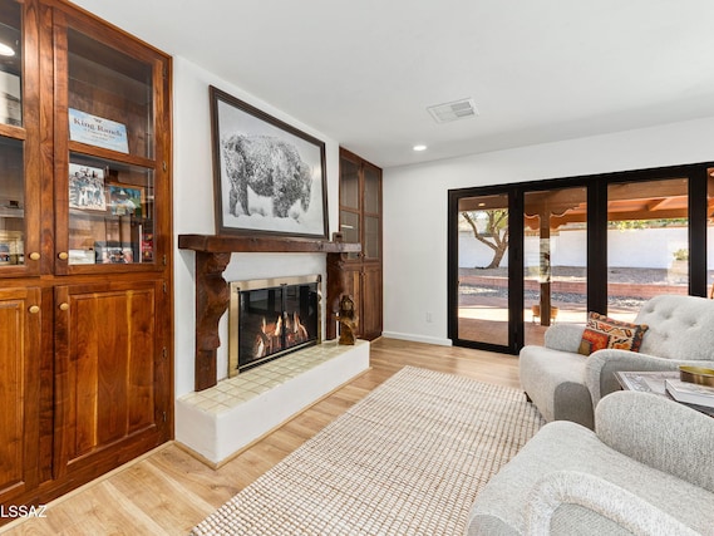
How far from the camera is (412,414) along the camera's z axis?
250cm

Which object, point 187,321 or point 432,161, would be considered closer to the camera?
point 187,321

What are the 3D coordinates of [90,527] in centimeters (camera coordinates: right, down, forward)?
(-116, 113, 138)

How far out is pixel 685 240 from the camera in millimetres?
3341

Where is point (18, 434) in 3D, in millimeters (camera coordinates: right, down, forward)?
(-1521, 749, 1393)

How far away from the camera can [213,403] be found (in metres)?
1.95

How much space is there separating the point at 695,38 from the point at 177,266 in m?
3.30

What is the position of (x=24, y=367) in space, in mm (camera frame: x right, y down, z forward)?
(-1506, 449, 1406)

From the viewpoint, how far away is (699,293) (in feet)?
10.7

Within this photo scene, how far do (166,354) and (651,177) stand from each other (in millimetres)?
4533

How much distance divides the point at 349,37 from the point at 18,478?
2.74m

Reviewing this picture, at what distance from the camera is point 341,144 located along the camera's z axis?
374cm

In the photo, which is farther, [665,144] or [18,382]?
[665,144]

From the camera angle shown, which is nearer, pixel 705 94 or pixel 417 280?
pixel 705 94

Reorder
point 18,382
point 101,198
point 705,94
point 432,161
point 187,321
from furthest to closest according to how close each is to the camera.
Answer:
1. point 432,161
2. point 705,94
3. point 187,321
4. point 101,198
5. point 18,382

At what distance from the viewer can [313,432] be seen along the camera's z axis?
2.22 meters

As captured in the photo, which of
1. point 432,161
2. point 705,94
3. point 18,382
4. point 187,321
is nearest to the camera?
point 18,382

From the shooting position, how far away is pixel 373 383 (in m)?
3.09

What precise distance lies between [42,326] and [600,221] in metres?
4.63

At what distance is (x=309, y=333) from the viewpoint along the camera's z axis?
10.6 feet

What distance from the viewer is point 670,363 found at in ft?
5.97

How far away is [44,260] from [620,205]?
4.71 m

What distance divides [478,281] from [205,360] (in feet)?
11.0
